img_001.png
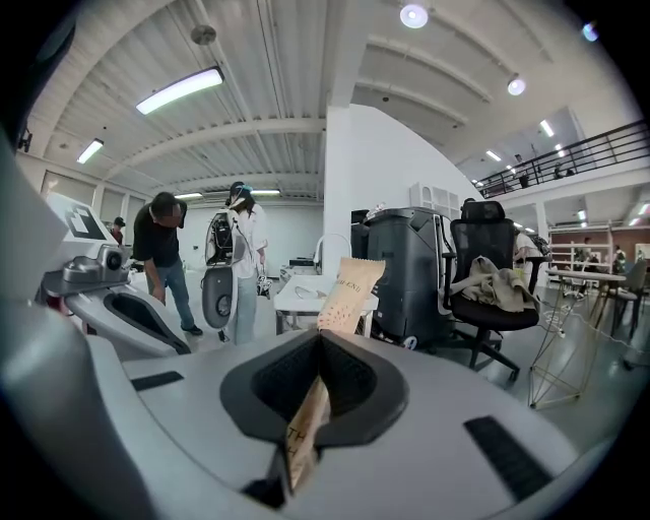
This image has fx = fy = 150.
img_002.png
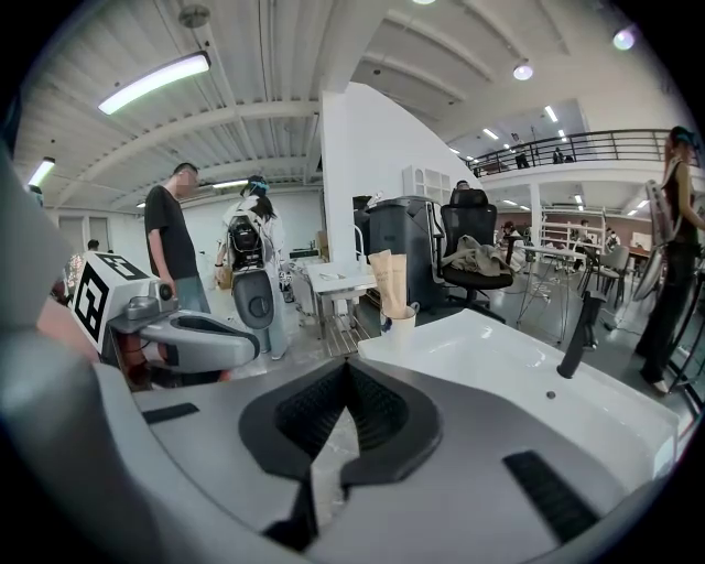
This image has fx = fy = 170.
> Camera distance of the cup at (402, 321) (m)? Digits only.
0.32
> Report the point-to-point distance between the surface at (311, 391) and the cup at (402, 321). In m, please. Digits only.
0.28
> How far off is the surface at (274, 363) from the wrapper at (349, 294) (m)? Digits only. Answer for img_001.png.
0.08
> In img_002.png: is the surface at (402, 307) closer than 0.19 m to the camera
no
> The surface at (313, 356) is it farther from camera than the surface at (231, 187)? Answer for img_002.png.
no
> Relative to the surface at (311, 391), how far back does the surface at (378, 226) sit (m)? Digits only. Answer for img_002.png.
1.45
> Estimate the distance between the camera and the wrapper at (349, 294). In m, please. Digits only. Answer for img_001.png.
0.13
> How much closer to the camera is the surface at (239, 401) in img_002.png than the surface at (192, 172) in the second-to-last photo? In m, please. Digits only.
2.77
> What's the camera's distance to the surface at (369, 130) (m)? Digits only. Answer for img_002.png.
2.19
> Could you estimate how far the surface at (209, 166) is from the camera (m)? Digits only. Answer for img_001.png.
2.74
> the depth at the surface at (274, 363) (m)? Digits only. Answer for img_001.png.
0.06
